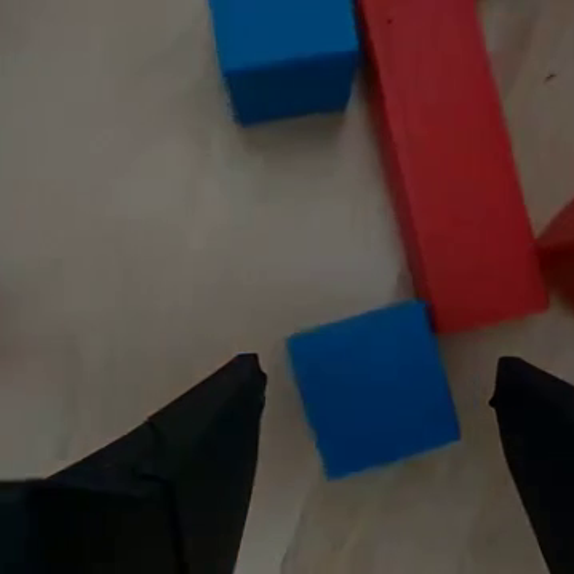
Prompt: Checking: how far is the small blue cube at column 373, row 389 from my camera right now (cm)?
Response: 11.2 cm

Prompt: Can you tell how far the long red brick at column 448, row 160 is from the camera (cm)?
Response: 12.6 cm

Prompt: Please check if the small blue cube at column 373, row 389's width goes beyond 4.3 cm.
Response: no

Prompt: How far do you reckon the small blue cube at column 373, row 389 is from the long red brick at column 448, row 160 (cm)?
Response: 5.8 cm

